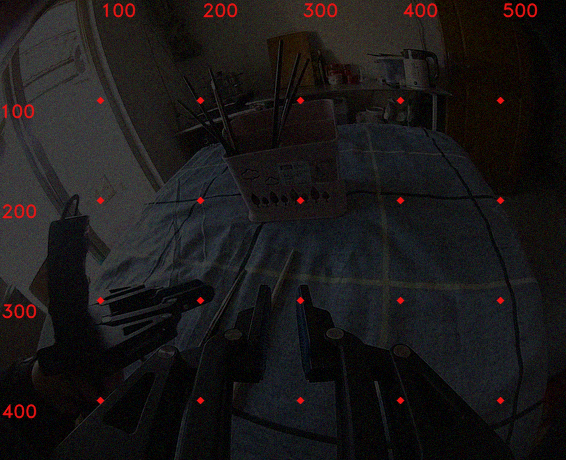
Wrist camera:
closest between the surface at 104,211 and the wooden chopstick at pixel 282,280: The wooden chopstick at pixel 282,280
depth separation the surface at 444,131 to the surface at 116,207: 165.8 cm
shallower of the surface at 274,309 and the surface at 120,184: The surface at 274,309
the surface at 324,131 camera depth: 25.2 cm
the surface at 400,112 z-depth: 115.0 cm
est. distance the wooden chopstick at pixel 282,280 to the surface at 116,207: 355.6 cm
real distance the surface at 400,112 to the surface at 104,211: 413.8 cm
